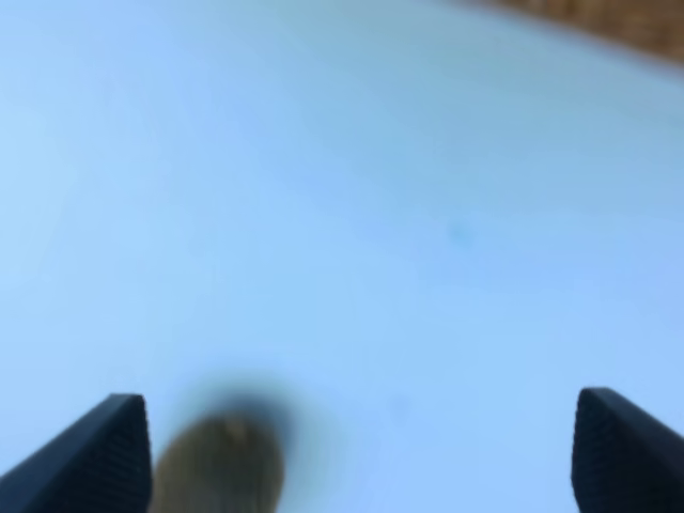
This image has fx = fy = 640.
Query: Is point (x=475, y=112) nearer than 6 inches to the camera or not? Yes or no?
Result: no
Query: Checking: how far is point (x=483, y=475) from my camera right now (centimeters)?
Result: 29.6 centimeters
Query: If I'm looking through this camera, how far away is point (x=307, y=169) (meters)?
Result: 0.263 meters
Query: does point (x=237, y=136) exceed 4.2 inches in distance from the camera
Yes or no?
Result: yes
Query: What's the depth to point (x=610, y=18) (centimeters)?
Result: 23.7 centimeters
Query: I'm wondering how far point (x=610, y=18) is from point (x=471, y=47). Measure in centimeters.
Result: 5.0 centimeters
